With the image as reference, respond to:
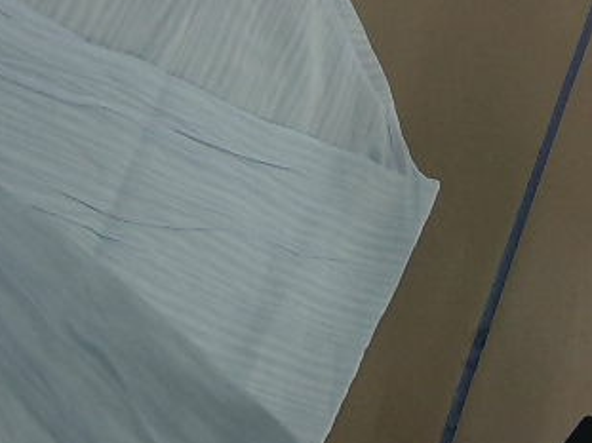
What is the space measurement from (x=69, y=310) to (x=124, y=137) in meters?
0.082

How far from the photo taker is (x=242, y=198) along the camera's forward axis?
0.374m

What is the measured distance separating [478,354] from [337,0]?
22.0cm

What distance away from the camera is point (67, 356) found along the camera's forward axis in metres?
0.272

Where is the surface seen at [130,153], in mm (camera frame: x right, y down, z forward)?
(-63, -26, 332)

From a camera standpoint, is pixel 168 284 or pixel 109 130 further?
pixel 168 284

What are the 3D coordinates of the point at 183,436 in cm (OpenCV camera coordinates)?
(-3.3, 6.3, 26.0)

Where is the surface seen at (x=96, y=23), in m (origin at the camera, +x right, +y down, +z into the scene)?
(-0.073, -0.073, 0.321)

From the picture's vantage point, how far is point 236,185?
0.371 m

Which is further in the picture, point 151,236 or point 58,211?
point 151,236

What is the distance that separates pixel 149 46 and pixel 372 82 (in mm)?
131

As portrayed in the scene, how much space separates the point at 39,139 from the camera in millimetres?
306

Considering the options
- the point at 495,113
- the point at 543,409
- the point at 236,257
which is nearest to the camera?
the point at 236,257

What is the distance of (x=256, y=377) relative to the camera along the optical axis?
38.4cm

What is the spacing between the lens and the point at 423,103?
1.515 ft

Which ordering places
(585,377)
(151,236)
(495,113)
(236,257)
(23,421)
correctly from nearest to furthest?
(23,421), (151,236), (236,257), (495,113), (585,377)

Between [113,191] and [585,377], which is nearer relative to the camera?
[113,191]

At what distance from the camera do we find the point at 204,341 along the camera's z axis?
36.2cm

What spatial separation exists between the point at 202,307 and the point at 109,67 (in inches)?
4.09

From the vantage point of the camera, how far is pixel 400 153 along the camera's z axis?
0.445 meters

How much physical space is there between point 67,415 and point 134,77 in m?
0.130

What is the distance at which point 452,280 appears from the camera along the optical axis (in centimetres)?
48.8

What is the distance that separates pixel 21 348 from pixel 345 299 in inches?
7.15
